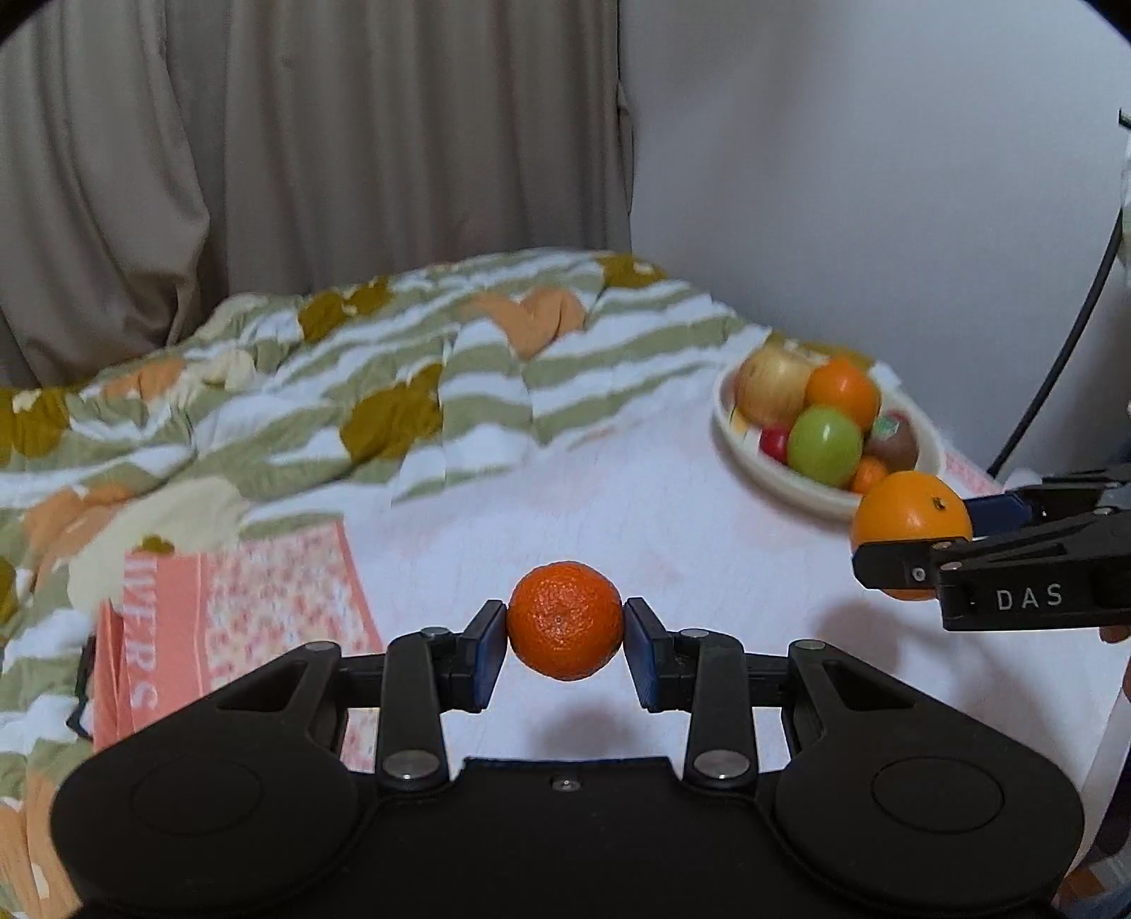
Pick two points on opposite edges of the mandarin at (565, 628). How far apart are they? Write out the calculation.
Physical size ≈ 3.4 cm
Endpoints: (565, 561), (565, 681)
Size in pixels = 681 - 561 = 120 px
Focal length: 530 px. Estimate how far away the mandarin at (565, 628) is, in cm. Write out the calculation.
Distance = focal length * physical size / size in pixels = 530 * 3.4 / 120 = 15.0 cm
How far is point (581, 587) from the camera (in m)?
0.144
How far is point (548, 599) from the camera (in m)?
0.141
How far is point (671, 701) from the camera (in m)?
0.107
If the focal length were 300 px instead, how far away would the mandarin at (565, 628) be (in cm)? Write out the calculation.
Distance = focal length * physical size / size in pixels = 300 * 3.4 / 120 = 8.5 cm
